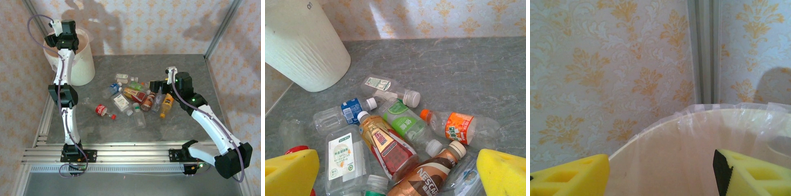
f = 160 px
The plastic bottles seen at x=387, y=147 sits 30.4cm from the camera.
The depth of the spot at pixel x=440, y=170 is 27.4cm.
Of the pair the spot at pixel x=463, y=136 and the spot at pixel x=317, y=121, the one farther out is the spot at pixel x=317, y=121.
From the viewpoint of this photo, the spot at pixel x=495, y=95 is 36.7cm away.
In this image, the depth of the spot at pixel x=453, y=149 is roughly 30.0cm.
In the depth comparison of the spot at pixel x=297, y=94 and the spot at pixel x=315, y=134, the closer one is the spot at pixel x=315, y=134.
